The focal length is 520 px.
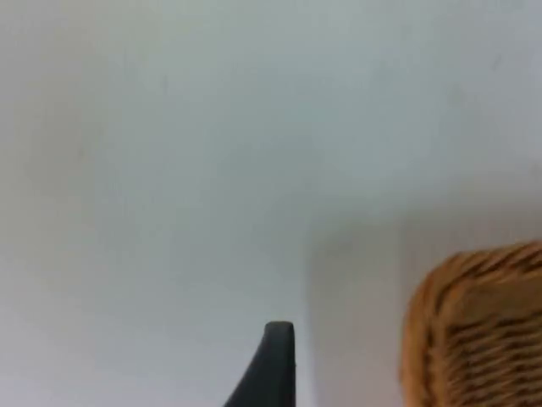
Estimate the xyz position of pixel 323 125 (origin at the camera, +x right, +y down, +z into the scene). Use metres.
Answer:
(0.025, -0.045, 0.264)

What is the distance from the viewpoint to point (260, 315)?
0.814 ft

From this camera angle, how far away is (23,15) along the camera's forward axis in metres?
0.237

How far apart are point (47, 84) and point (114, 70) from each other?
0.098 ft

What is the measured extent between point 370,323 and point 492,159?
0.364ft

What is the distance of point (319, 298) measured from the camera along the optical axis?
0.255 meters

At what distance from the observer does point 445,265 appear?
0.663ft

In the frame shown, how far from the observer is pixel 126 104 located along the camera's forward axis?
0.800 ft

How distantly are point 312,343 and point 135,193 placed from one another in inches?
4.36

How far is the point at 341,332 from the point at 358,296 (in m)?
0.020

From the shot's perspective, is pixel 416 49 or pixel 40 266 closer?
pixel 40 266

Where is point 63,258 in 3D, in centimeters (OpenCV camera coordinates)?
(-9.4, 2.0, 23.3)

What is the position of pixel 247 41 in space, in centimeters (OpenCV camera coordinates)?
(-1.3, -8.5, 25.9)

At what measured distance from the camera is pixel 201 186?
0.248 m

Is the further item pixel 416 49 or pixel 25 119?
pixel 416 49

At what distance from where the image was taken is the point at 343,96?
0.267m

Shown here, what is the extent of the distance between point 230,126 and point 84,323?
0.370 ft

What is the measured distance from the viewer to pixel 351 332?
0.841 ft

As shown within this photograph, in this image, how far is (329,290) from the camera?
0.256 m

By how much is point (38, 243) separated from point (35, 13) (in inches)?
4.11
